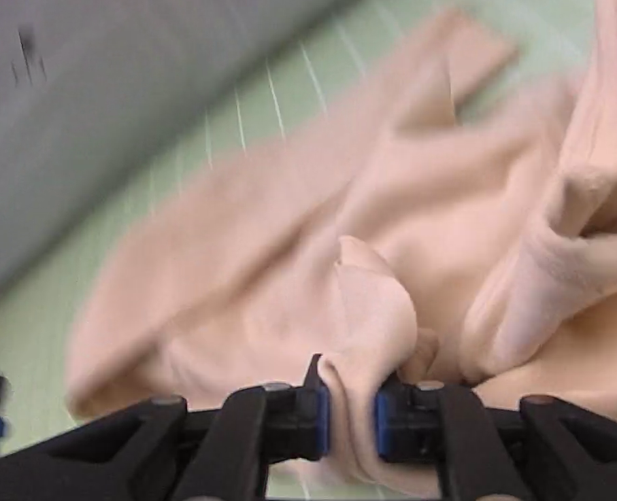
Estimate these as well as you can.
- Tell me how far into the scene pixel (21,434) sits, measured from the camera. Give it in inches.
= 18.8
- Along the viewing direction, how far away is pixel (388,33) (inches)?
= 15.1
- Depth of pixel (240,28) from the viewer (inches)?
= 16.1
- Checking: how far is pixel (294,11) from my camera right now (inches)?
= 16.3
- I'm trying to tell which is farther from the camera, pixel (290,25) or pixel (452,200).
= pixel (290,25)
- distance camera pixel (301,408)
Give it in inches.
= 3.9
